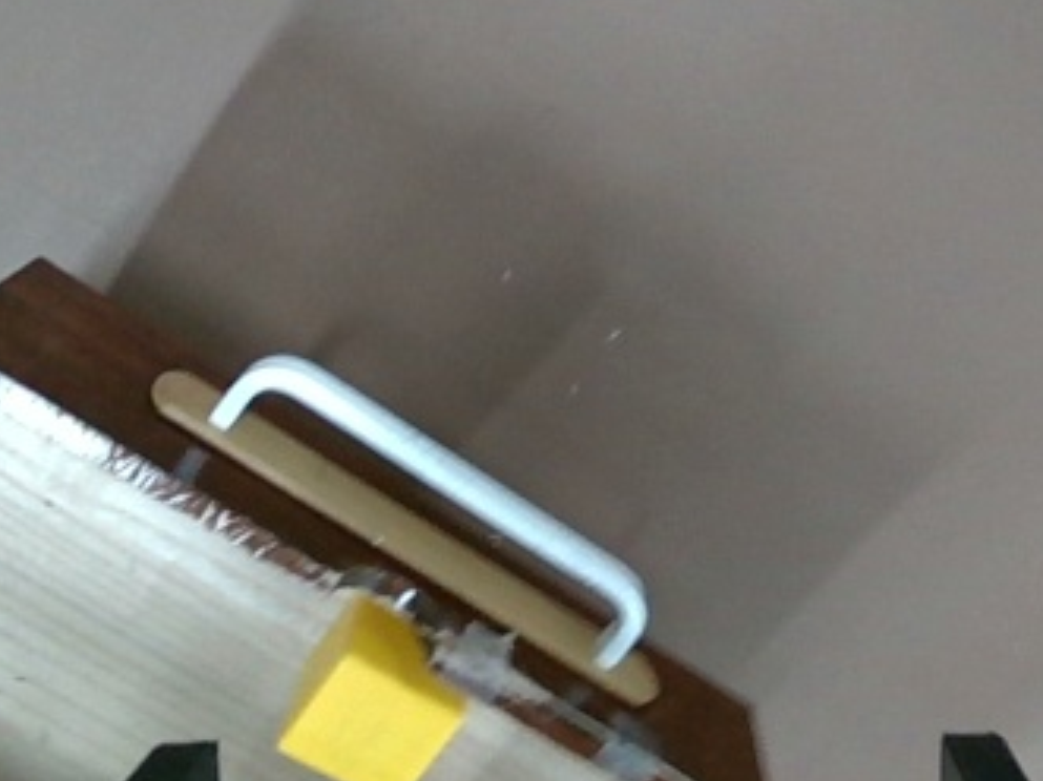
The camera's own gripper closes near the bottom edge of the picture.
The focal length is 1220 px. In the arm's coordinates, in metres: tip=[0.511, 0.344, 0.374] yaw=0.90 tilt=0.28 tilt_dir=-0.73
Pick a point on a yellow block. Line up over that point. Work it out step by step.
Yellow block: pixel (373, 719)
Going straight down, the gripper lands at: (642, 115)
Offset right in the picture ~ -0.092 m
Offset up in the picture ~ -0.171 m
Picture right, in the arm's axes = (cos(yaw), sin(yaw)) = (cos(0.90), sin(0.90)) = (0.622, 0.783)
Picture up, in the arm's axes = (-sin(yaw), cos(yaw)) = (-0.783, 0.622)
Move = offset right * picture right + offset up * picture up = -0.092 * (0.622, 0.783) + (-0.171) * (-0.783, 0.622) = (0.077, -0.178) m
Target = tip + move = (0.511, 0.344) + (0.077, -0.178) = (0.588, 0.166) m
Length of the move = sqrt(0.077**2 + (-0.178)**2) = 0.194 m
Lined up before moving (within 0.02 m)? 0.194 >= 0.02, so no
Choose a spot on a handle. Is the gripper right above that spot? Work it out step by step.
Handle: pixel (294, 379)
Going straight down, the gripper lands at: (642, 115)
Offset right in the picture ~ -0.111 m
Offset up in the picture ~ -0.053 m
Picture right, in the arm's axes = (cos(yaw), sin(yaw)) = (cos(0.90), sin(0.90)) = (0.622, 0.783)
Picture up, in the arm's axes = (-sin(yaw), cos(yaw)) = (-0.783, 0.622)
Move = offset right * picture right + offset up * picture up = -0.111 * (0.622, 0.783) + (-0.053) * (-0.783, 0.622) = (-0.028, -0.120) m
Target = tip + move = (0.511, 0.344) + (-0.028, -0.120) = (0.483, 0.224) m
Length of the move = sqrt((-0.028)**2 + (-0.120)**2) = 0.123 m
Lined up (within 0.02 m)? 0.123 >= 0.02, so no
